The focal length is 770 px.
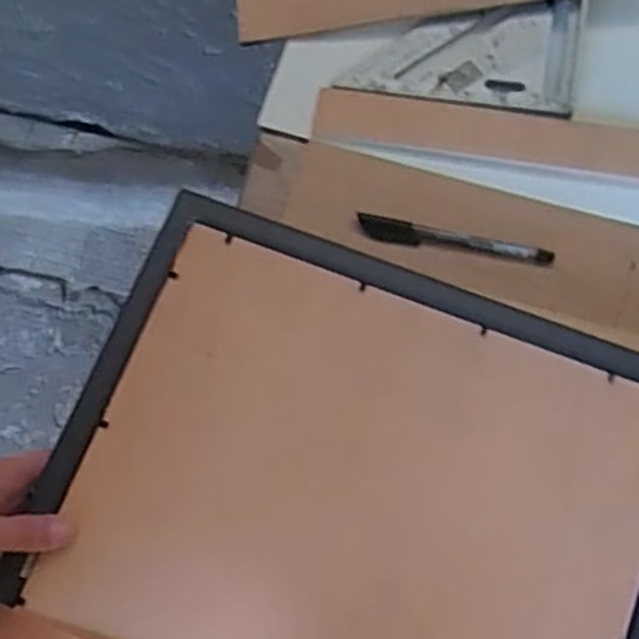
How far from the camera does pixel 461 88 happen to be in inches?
23.65

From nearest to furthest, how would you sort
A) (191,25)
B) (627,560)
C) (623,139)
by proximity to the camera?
(627,560) → (623,139) → (191,25)

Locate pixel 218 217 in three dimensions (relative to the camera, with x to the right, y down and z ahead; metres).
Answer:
(-0.070, -0.071, 0.549)

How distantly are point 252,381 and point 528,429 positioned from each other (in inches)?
7.31

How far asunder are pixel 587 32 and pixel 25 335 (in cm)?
110.2

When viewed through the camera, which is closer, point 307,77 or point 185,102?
point 307,77

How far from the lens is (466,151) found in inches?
22.96

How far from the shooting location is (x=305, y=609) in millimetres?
478

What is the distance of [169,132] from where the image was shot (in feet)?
4.962

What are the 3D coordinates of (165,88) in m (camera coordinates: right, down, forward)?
(-0.301, -0.451, 1.556)

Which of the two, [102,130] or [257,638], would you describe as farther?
[102,130]

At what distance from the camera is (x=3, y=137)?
151.9cm

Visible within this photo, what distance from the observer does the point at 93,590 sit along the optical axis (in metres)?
0.476

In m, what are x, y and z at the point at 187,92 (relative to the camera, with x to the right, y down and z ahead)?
(-0.256, -0.440, 1.544)

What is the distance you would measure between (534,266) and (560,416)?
0.382 ft

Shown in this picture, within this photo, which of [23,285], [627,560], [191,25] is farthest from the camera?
[191,25]

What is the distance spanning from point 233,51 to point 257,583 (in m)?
1.295

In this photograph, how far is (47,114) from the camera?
1542 mm

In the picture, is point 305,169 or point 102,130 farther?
point 102,130

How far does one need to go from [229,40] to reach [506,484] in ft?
4.302

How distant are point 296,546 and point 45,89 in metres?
1.322

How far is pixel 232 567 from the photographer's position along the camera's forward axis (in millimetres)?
491

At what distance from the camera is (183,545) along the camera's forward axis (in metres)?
0.495
